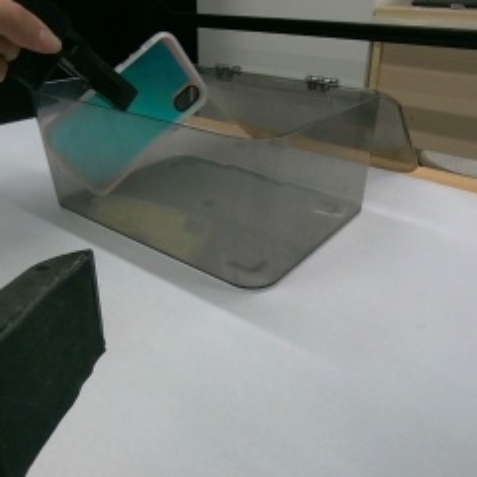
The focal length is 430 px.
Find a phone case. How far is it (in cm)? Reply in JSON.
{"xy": [98, 136], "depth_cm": 29.2}
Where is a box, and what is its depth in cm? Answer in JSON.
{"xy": [237, 191], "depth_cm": 23.9}
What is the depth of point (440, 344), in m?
0.23
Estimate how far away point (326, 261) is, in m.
0.30
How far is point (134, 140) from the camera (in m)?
0.27
